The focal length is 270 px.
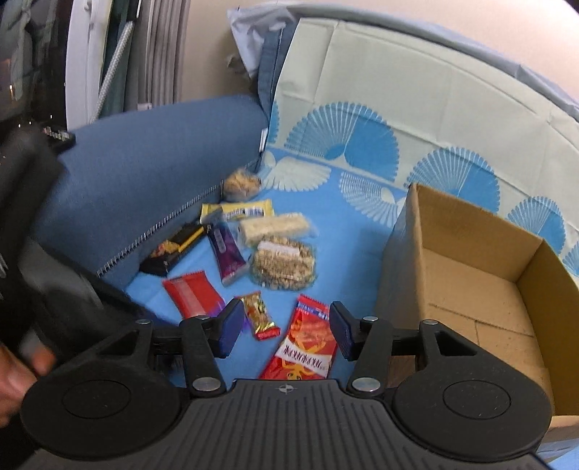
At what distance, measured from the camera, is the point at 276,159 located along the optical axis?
657mm

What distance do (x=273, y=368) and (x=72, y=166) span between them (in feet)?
0.95

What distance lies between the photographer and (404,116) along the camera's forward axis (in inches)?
21.38

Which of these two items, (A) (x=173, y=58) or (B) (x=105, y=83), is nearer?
(B) (x=105, y=83)

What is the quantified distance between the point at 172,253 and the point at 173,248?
0.038 feet

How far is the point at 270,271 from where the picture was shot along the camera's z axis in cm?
33.0

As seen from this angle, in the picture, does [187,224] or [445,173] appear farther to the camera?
[445,173]

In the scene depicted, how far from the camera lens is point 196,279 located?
311mm

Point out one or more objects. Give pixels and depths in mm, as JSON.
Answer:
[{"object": "long red packet", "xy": [305, 347], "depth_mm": 263}, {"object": "red flat pack", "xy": [192, 298], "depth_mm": 282}, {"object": "black-and-gold pack", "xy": [174, 250], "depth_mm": 340}, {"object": "small gold-red bar", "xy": [259, 315], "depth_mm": 284}, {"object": "round oat cake pack", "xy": [284, 266], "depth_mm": 340}, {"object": "pale bar", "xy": [275, 226], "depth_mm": 405}]

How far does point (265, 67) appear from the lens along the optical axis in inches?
22.64

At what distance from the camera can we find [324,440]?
0.04 meters

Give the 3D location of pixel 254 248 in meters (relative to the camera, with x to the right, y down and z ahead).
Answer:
(-0.047, 0.009, 0.387)

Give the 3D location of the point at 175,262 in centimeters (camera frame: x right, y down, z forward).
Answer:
(-14.5, 2.6, 33.3)

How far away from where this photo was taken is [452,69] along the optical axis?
1.521ft

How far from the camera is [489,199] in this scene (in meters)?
0.54

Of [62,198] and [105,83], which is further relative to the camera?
[105,83]

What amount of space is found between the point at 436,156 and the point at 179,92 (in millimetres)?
919

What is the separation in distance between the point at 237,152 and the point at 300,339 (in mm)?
375
